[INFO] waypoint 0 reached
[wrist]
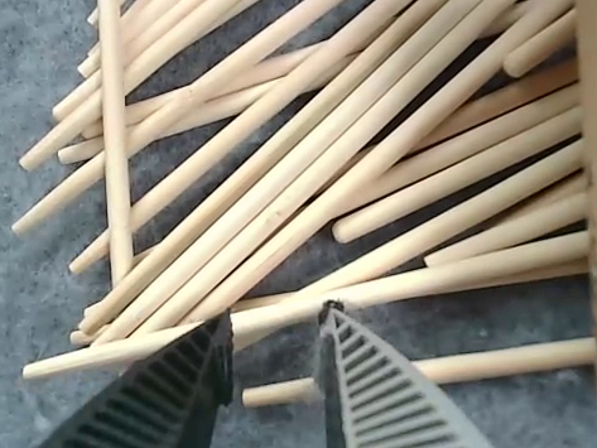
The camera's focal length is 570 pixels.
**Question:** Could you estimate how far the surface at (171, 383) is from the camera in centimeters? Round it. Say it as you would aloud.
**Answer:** ten centimetres

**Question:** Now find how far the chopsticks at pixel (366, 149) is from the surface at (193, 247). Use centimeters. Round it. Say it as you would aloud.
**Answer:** five centimetres

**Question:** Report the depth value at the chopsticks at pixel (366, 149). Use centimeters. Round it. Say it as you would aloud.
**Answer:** fourteen centimetres

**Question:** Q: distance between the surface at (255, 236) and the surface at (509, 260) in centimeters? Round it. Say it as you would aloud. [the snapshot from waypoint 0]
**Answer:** six centimetres

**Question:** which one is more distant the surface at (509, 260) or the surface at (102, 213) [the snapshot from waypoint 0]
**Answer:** the surface at (102, 213)

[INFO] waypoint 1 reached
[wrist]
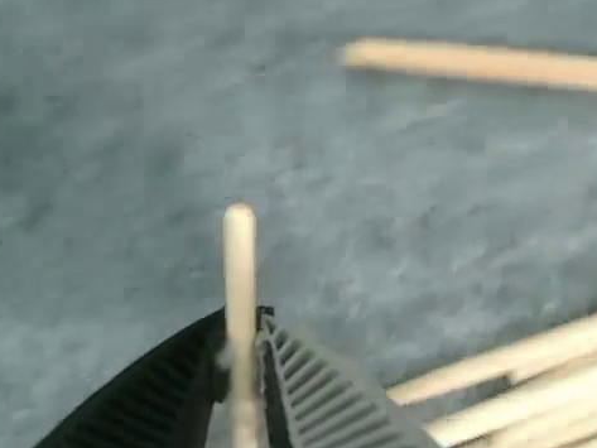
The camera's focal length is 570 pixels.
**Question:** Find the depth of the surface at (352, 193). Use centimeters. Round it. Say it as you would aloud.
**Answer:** fourteen centimetres

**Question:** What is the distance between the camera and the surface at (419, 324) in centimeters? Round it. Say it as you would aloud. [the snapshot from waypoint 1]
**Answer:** fifteen centimetres

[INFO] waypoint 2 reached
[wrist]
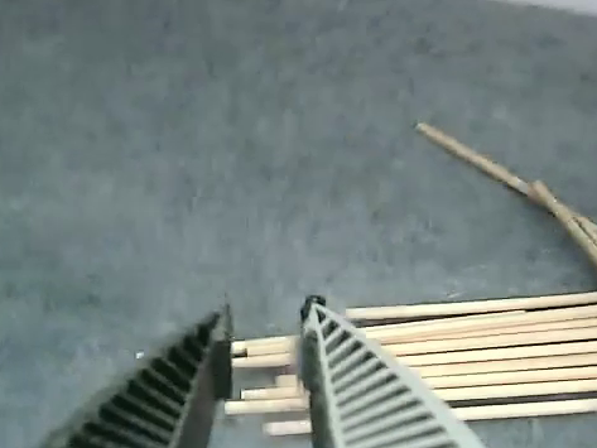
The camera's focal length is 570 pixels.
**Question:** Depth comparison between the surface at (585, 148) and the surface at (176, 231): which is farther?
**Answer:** the surface at (585, 148)

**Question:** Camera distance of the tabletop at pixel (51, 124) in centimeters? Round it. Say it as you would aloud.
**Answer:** thirty-two centimetres

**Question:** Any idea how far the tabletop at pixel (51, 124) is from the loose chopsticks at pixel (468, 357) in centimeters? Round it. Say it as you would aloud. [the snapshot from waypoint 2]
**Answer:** twenty-six centimetres

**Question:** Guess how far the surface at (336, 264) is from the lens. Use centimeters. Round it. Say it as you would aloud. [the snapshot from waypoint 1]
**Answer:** fifteen centimetres

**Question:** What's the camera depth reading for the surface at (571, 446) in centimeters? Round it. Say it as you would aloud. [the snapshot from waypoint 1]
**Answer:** fourteen centimetres

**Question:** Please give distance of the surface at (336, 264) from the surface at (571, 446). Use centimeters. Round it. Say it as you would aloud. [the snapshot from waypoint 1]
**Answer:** seven centimetres

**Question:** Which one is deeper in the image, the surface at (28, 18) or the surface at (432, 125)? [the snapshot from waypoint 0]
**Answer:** the surface at (28, 18)

